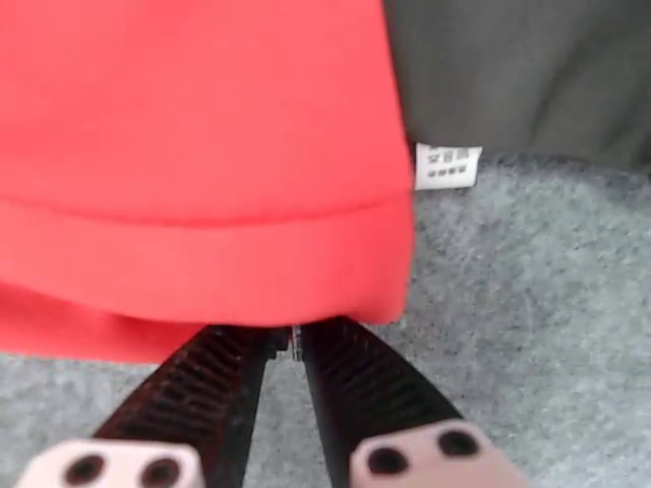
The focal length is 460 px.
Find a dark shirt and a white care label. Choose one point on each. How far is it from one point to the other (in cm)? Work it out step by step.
Dark shirt: pixel (519, 71), depth ≈ 9.9 cm
White care label: pixel (448, 168), depth ≈ 11.2 cm
Offset across the image ≈ 2.2 cm
Depth offset = 11.2 - 9.9 = 1.3 cm
Distance = √(offset across the image² + depth offset²) = √(2.2² + 1.3²) = 2.6 cm
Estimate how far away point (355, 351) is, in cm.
10.4
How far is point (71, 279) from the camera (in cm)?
10.9
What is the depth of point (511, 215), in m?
0.120
